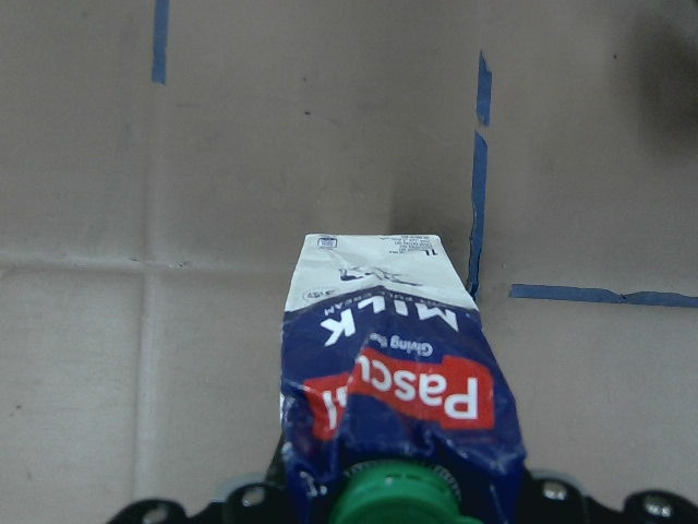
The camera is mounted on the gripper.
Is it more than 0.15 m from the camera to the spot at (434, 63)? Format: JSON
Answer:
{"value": true}
